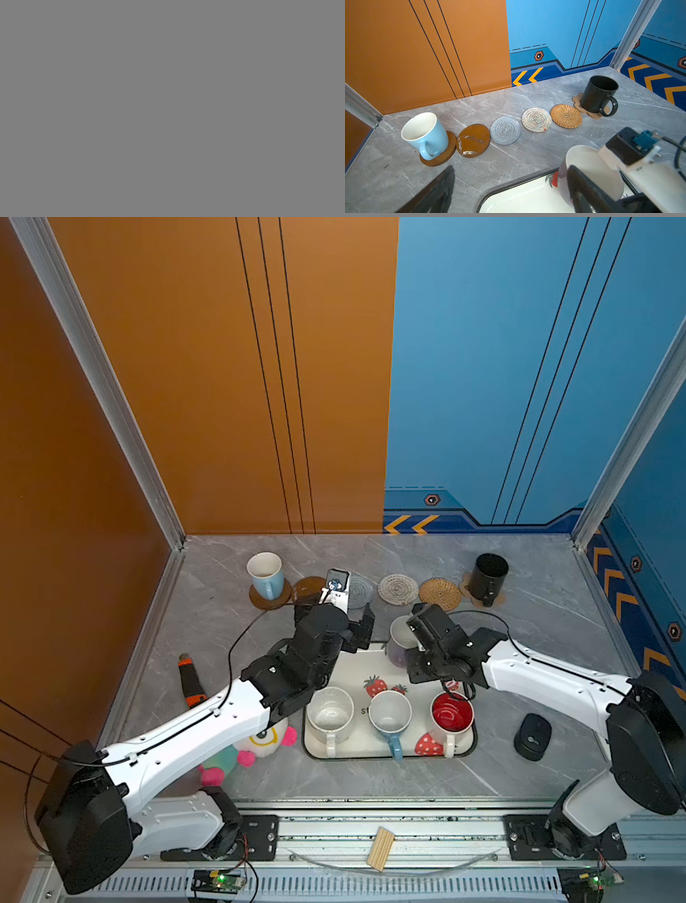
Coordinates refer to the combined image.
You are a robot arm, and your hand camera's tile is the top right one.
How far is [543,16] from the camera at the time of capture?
0.445m

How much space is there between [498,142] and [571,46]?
0.515 meters

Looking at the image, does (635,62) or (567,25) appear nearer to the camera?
(567,25)

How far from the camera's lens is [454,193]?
0.299 metres

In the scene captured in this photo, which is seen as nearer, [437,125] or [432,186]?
[432,186]

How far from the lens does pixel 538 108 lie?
0.463 m

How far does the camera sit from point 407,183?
1.055ft

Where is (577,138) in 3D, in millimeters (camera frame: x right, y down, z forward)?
(207, 102, 376)

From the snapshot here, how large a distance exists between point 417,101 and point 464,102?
211 mm

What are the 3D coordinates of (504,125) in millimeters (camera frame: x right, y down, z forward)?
(-24, 70, 420)

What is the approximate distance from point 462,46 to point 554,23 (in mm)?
364

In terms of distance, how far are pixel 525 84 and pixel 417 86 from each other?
46.8 cm

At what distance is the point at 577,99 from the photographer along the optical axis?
48.5cm

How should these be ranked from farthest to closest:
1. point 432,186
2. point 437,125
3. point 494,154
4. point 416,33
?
point 416,33, point 494,154, point 437,125, point 432,186

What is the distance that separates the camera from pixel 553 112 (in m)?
0.447

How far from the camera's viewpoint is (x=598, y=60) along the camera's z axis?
0.645m

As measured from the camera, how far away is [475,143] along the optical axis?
37.4cm
